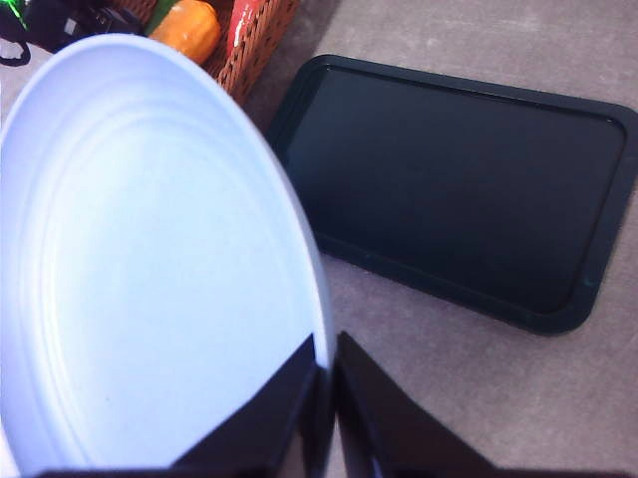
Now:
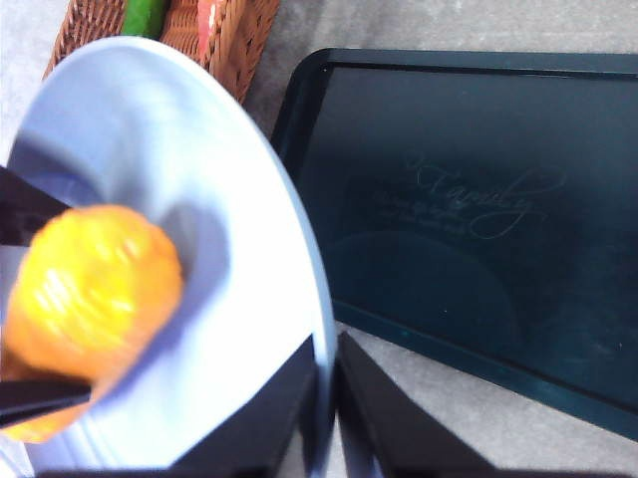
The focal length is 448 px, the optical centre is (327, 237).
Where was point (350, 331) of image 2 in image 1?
[323, 257]
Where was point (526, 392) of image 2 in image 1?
[446, 296]
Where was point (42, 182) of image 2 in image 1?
hidden
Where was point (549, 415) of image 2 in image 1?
[460, 312]
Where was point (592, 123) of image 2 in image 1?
[507, 130]
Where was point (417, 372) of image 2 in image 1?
[371, 286]
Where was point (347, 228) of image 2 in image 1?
[330, 183]
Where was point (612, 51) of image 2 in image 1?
[525, 88]
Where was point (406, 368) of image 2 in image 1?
[363, 283]
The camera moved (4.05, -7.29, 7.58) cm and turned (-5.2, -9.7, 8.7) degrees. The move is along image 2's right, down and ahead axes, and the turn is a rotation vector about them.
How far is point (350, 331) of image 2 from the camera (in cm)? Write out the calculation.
Match in image 1: (323, 257)
Lens distortion: small
Without the rotation = (323, 257) rotated by (5.2, 9.7, -8.7) degrees = (399, 211)
Shift in y = 211 - 331 = -120 px
Pixels from centre = 211 - 237 = -26 px
Depth = (focal length * move down - pixels from centre * move ahead) / shift = (448 * (-7.29) - (-26) * 7.58) / (-120) = (-3265.92 - (-197.08)) / (-120) = -3068.84 / (-120) = 25.6 cm
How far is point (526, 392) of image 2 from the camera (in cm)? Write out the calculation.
Match in image 1: (446, 296)
Lens distortion: small
Without the rotation = (446, 296) rotated by (5.2, 9.7, -8.7) degrees = (536, 232)
Shift in y = 232 - 392 = -160 px
Pixels from centre = 232 - 237 = -5 px
Depth = (focal length * move down - pixels from centre * move ahead) / shift = (448 * (-7.29) - (-5) * 7.58) / (-160) = (-3265.92 - (-37.9)) / (-160) = -3228.02 / (-160) = 20.2 cm
